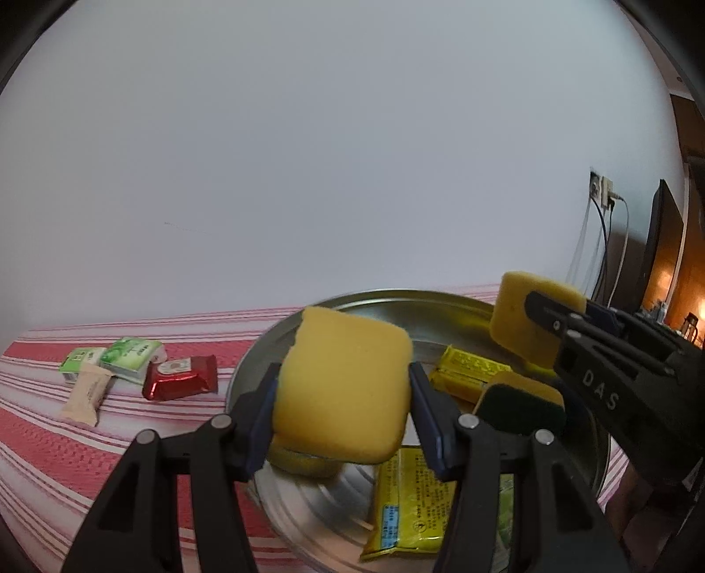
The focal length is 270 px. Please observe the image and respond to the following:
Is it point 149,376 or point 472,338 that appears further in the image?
point 472,338

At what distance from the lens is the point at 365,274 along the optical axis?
418mm

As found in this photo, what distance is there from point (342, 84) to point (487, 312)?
12.98 inches

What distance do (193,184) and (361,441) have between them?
35.0cm

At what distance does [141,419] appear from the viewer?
176 millimetres

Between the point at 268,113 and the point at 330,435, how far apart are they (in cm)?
34.5

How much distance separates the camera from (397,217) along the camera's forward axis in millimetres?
385

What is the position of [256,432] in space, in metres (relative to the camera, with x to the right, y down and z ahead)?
(-0.028, 0.044, 0.076)

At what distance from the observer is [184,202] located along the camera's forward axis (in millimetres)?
302

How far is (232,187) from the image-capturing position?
310 mm

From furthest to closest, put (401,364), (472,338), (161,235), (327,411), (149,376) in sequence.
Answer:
(161,235) > (472,338) > (149,376) > (401,364) > (327,411)

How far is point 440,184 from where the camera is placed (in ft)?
1.24

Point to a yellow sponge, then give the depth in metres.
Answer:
(343, 387), 0.106 metres

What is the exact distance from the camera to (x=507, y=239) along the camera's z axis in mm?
474

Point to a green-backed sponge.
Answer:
(519,403)

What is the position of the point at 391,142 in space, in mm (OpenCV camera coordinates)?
(65, -213, 326)

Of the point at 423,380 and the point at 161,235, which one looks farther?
the point at 161,235

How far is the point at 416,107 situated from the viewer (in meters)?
0.31

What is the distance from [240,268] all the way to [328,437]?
1.052ft
